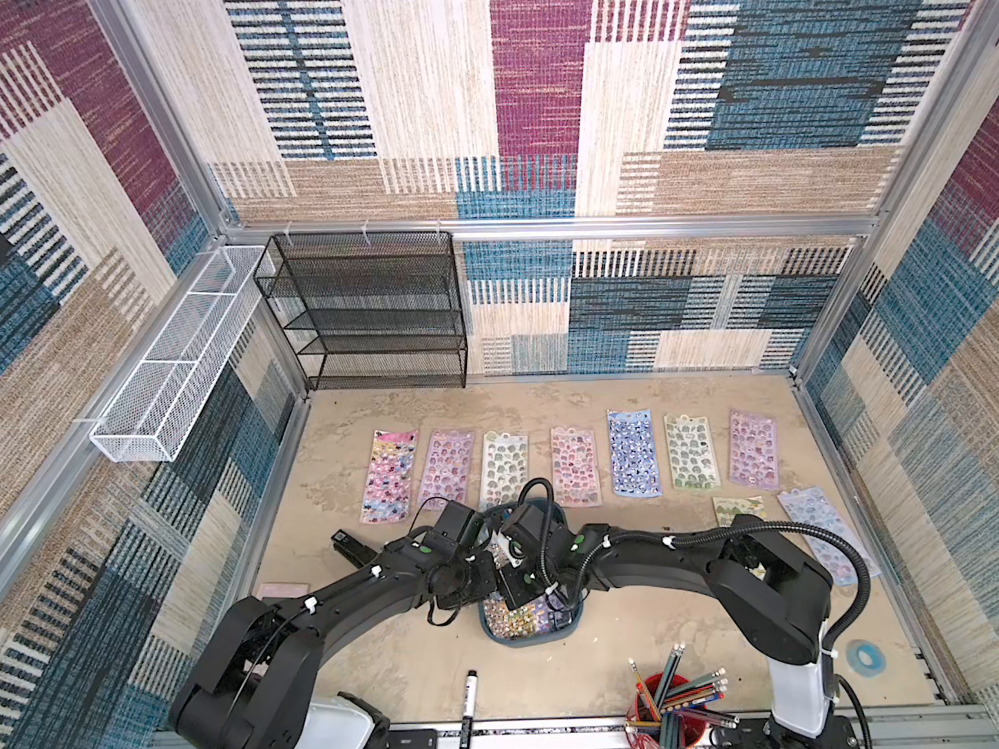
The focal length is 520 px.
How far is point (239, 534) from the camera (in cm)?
100.7
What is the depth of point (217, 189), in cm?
90.2
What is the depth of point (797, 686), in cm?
57.6
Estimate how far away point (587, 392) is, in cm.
119.8
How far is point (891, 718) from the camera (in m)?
0.791
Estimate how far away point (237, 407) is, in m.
1.005
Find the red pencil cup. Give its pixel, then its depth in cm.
(667, 716), 72.5 cm
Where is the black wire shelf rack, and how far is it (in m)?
(353, 310), 1.121 m
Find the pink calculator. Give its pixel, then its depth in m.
(265, 588), 0.900 m
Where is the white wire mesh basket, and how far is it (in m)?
(158, 405), 0.728 m
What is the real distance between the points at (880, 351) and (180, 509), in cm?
126.8
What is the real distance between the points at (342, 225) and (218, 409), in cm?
40.2
